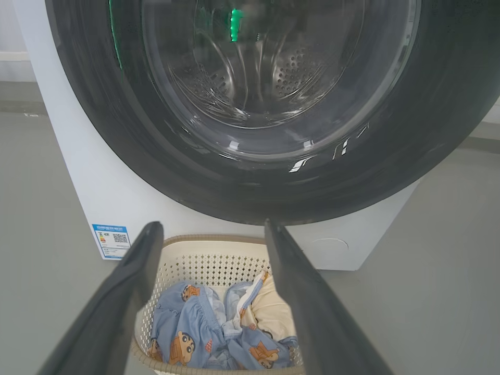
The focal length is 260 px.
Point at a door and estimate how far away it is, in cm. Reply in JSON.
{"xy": [409, 130], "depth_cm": 33.0}
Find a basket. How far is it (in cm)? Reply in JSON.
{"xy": [211, 265], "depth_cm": 53.2}
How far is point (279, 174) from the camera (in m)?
0.389
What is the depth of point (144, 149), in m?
0.361
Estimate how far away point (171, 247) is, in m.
0.493
